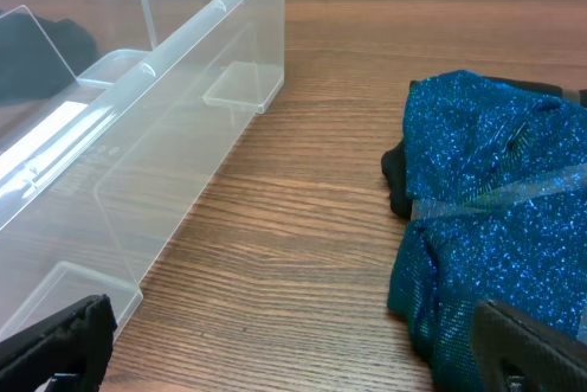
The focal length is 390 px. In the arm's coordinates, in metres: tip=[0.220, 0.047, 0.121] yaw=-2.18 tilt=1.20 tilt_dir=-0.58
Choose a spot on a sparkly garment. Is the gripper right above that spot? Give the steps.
Sparkly garment: at (520, 191)
Spot straight below the gripper: below the image
Error right in the image ≈ 0.106 m
Error up in the image ≈ 0.084 m
Image right, in the arm's axes = (cos(yaw), sin(yaw)) = (cos(-2.18), sin(-2.18)) = (-0.572, -0.820)
Image up, in the arm's axes = (-sin(yaw), cos(yaw)) = (0.820, -0.572)
Move = error right · image right + error up · image up = 0.106 · (-0.572, -0.820) + 0.084 · (0.820, -0.572) = (0.008, -0.135) m
Target = tip + move = (0.220, 0.047) + (0.008, -0.135) = (0.228, -0.088) m
Distance to move = √(0.008² + (-0.135)²) = 0.135 m
Lined up (within 0.02 m)? 0.135 ≥ 0.02, so no
